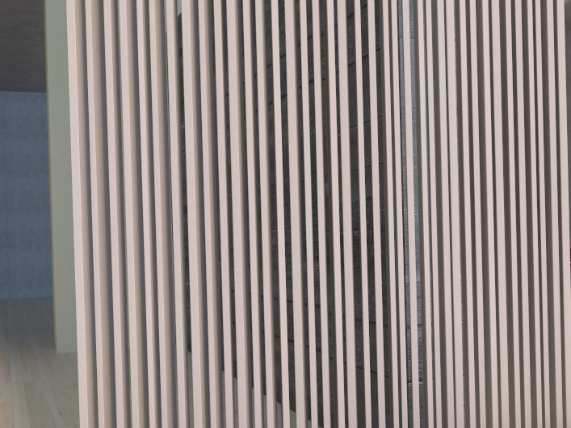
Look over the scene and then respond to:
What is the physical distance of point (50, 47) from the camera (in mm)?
4656

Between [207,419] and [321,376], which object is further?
[321,376]

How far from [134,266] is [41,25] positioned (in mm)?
6075

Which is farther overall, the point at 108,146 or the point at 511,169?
the point at 511,169

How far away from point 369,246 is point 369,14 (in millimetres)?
947

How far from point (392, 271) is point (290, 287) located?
4.76 ft

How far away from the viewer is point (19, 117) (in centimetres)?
952

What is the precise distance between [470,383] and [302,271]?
456 millimetres

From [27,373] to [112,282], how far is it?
2.93 meters

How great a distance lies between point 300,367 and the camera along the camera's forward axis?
1405mm

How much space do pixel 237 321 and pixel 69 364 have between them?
3090mm

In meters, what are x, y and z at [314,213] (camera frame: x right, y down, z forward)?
(0.11, 0.00, 2.68)

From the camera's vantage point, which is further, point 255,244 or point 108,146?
point 255,244

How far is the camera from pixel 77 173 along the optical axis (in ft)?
4.14

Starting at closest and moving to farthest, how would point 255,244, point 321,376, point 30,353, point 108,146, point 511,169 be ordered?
point 108,146 → point 255,244 → point 511,169 → point 321,376 → point 30,353

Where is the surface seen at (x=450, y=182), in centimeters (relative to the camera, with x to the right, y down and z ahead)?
(35, -7, 156)

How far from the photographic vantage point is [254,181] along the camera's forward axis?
1394mm

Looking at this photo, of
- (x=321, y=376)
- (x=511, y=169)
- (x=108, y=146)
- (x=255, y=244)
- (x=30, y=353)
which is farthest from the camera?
(x=30, y=353)

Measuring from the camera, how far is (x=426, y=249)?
1.52 m

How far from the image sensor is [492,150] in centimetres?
164

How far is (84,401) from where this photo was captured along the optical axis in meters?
1.25

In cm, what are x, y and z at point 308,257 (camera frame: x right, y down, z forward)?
(4, 9, 142)

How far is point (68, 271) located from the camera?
4634 millimetres
